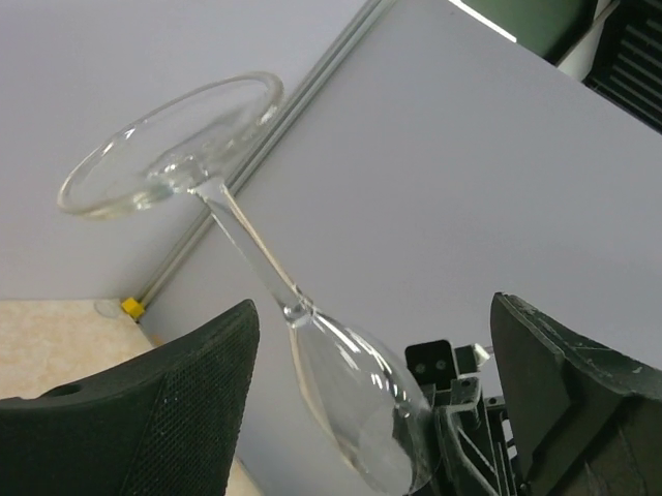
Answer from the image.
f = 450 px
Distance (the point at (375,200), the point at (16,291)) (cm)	65.7
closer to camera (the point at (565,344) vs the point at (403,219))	point at (565,344)
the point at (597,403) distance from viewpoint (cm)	7.3
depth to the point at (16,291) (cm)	83.7
